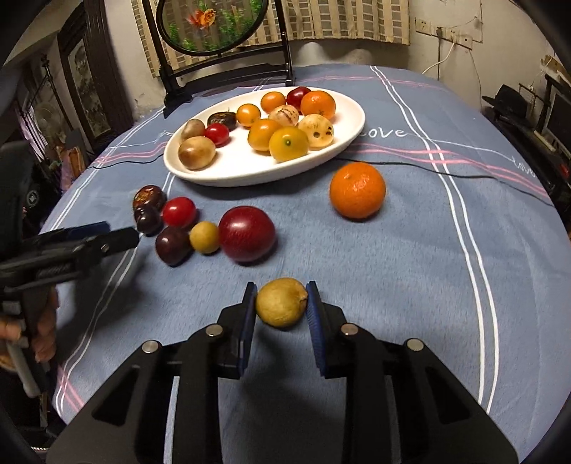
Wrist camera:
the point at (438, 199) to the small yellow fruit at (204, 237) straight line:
8 in
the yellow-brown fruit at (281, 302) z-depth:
4 in
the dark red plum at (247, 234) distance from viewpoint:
5 in
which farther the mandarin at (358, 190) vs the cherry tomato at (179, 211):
The cherry tomato
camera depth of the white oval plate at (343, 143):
7 in
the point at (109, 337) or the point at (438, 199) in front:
The point at (109, 337)
